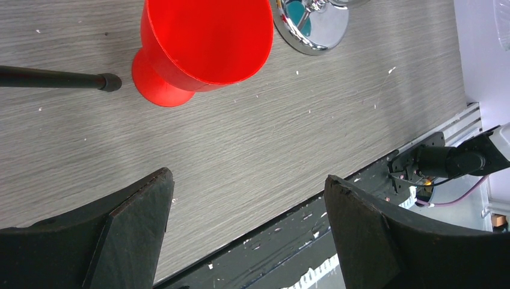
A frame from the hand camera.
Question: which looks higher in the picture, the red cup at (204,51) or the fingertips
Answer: the red cup at (204,51)

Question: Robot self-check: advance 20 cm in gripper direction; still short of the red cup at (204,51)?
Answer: no

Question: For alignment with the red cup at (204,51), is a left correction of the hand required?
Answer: yes

